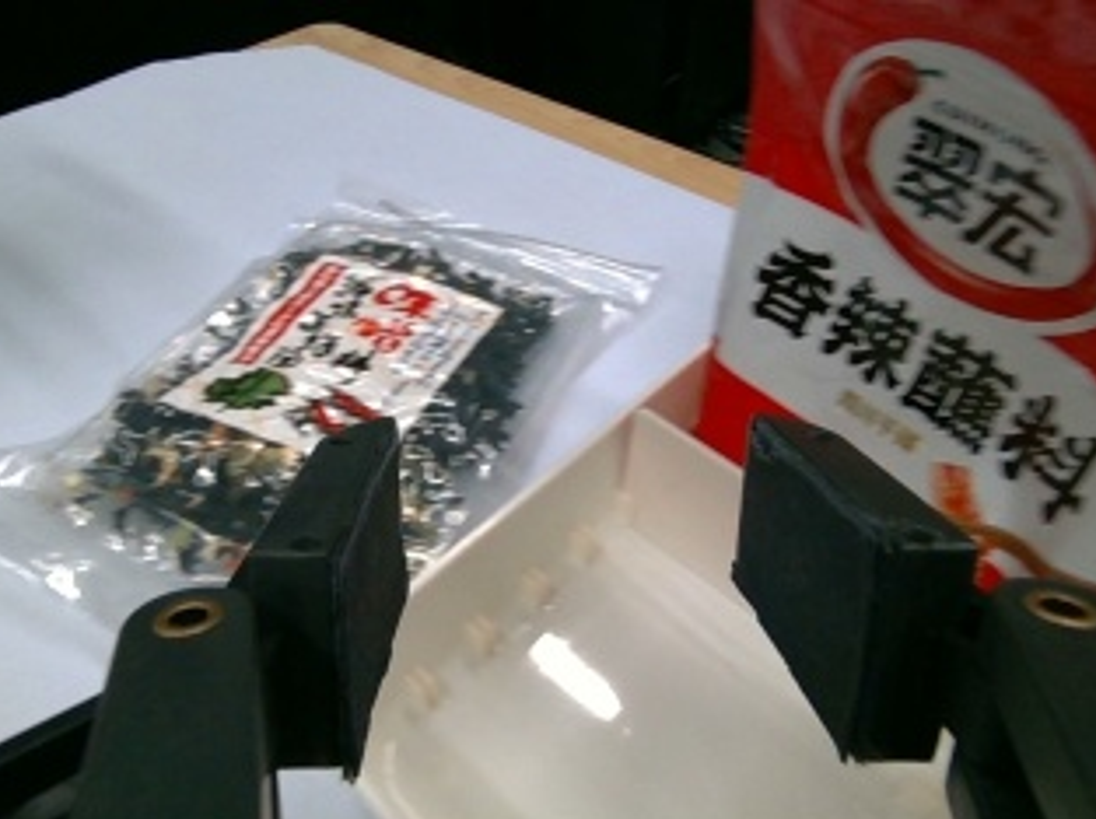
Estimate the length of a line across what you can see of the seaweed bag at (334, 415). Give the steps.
Real span ~ 27.7 cm
Edge pixels: (62, 594), (583, 252)
Apparent span = sqrt((583 - 62)**2 + (594 - 252)**2) = 623 px
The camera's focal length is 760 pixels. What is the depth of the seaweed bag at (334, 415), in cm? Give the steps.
Distance = focal length * real span / apparent span = 760 * 27.7 / 623 = 33.8 cm
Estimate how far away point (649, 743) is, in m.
0.233
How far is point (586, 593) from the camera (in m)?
0.267
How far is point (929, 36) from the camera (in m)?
0.159
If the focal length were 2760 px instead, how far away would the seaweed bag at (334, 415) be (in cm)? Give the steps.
Distance = focal length * real span / apparent span = 2760 * 27.7 / 623 = 122.7 cm
